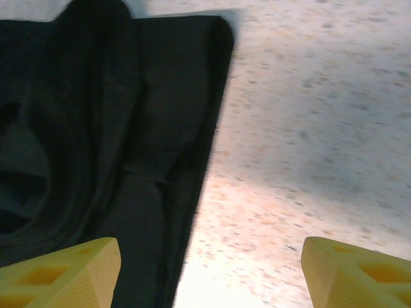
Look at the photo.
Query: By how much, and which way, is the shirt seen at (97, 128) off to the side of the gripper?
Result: Approximately 8.0 cm left.
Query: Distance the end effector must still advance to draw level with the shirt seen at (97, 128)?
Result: Estimated 10.1 cm.
